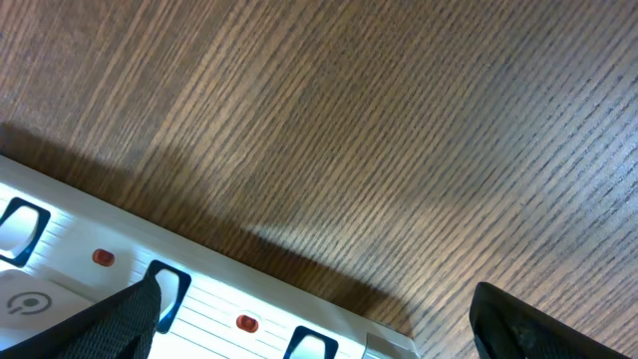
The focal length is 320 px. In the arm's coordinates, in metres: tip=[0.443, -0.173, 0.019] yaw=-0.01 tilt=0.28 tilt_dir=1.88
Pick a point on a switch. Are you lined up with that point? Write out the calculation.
Switch: pixel (18, 227)
Where the gripper would land: (323, 256)
Gap right in the picture ≈ -0.104 m
Gap up in the picture ≈ 0.014 m
Picture right, in the arm's axes = (cos(yaw), sin(yaw)) = (cos(-0.01), sin(-0.01)) = (1.000, -0.010)
Picture up, in the arm's axes = (-sin(yaw), cos(yaw)) = (0.010, 1.000)
Move = gap right × picture right + gap up × picture up = -0.104 × (1.000, -0.010) + 0.014 × (0.010, 1.000) = (-0.104, 0.015) m
New position = tip + move = (0.443, -0.173) + (-0.104, 0.015) = (0.339, -0.158) m
Distance to move = √((-0.104)² + 0.015²) = 0.105 m
Lined up (within 0.02 m)? 0.105 ≥ 0.02, so no
